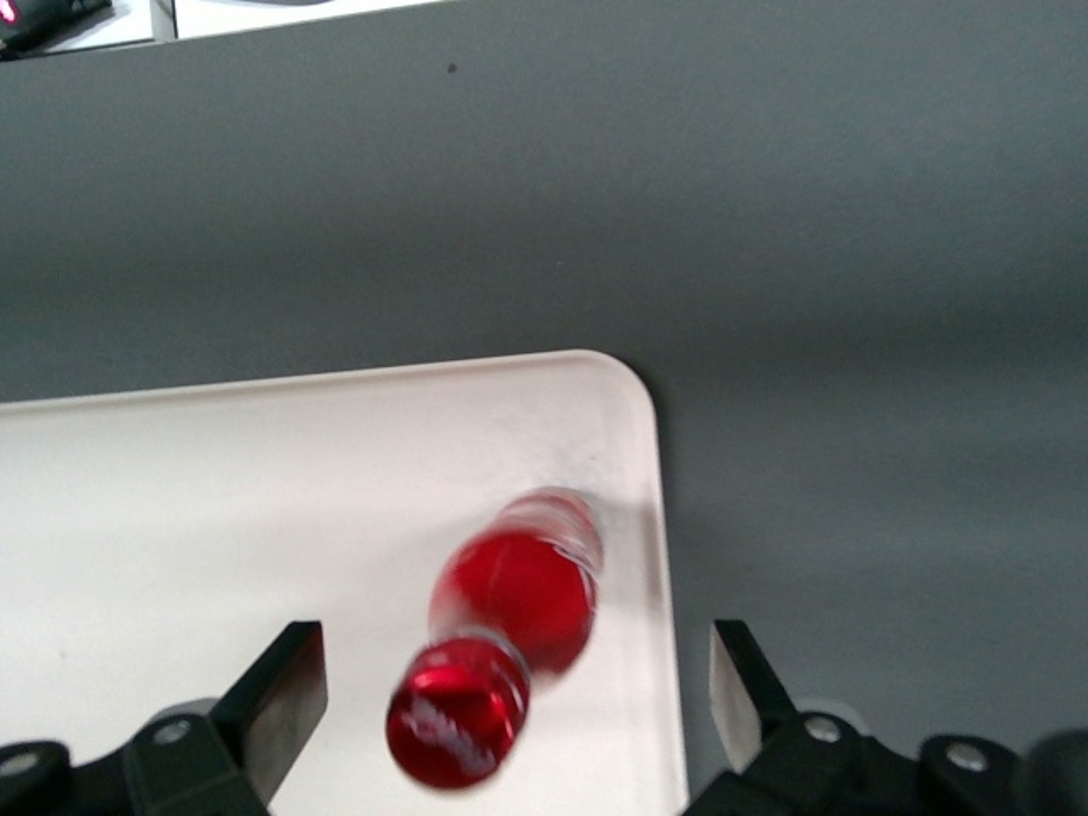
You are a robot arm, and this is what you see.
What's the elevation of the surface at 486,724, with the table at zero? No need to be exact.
17 cm
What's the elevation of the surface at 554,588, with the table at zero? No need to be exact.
11 cm
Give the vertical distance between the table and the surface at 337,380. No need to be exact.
0 cm
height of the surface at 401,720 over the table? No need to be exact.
17 cm
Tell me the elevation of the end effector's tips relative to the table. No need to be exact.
15 cm
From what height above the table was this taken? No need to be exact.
31 cm
